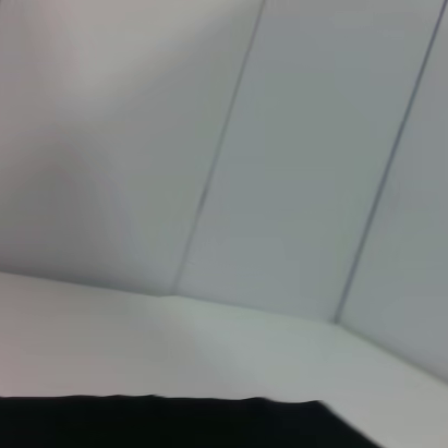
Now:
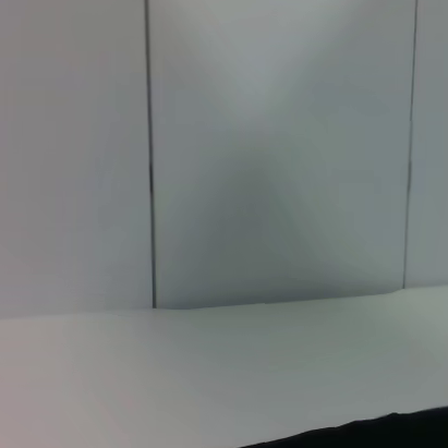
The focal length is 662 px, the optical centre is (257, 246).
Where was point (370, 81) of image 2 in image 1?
[194, 107]
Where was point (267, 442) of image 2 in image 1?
[37, 397]
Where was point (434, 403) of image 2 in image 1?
[184, 393]
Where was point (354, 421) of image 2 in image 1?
[117, 395]
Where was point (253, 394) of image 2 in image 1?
[27, 355]
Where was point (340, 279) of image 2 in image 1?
[120, 274]
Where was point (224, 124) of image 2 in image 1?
[52, 100]
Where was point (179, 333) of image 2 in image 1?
out of view
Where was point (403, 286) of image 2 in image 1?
[173, 292]
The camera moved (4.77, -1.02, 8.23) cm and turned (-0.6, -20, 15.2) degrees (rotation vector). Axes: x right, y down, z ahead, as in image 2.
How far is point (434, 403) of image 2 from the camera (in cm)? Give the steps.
Match in image 1: (184, 393)
Lens distortion: small
With the camera's turn undone = (184, 393) rotated by (0.6, 20, -15.2) degrees = (458, 374)
Disparity in y = 374 - 403 = -29 px
Pixels from centre = 374 - 246 = 128 px
Depth = (focal length × move down - pixels from centre × move ahead) / disparity = (662 × (-1.02) - 128 × 8.23) / (-29) = (-675.24 - 1053.44) / (-29) = -1728.68 / (-29) = 59.6 cm
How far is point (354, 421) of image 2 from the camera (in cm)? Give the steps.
Match in image 1: (117, 395)
Lens distortion: small
With the camera's turn undone = (117, 395) rotated by (0.6, 20, -15.2) degrees = (391, 388)
Disparity in x = 391 - 354 = 37 px
Pixels from centre = 391 - 257 = 134 px
Depth = (focal length × move right - pixels from centre × move ahead) / disparity = (662 × 4.77 - 134 × 8.23) / 37 = (3157.74 - 1102.82) / 37 = 2054.92 / 37 = 55.5 cm
